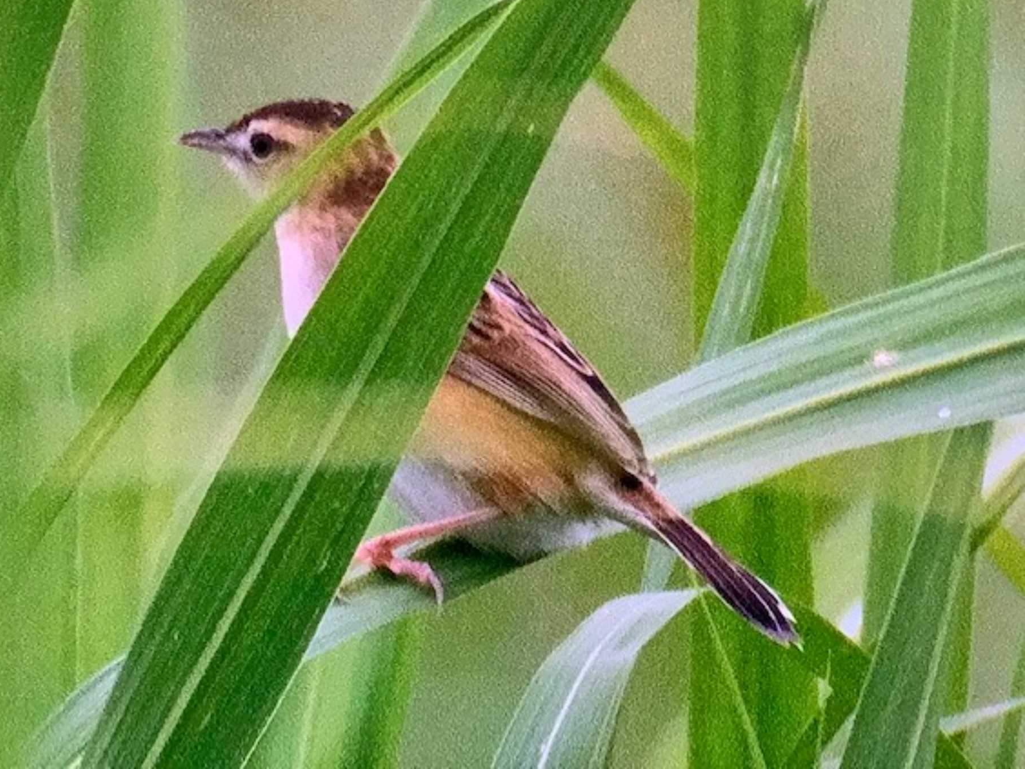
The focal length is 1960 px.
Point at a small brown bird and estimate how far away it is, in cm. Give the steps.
Location: (492, 393)
Opposite edges: (232, 123), (780, 640)
Apparent size = √((780 − 232)² + (640 − 123)²) = 753 px
True size ≈ 10.0 cm
Depth = focal length × true size / apparent size = 1960 × 10.0 / 753 = 26.0 cm
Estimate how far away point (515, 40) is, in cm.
20.2
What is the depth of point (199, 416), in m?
0.25
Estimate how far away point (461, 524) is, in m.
0.26
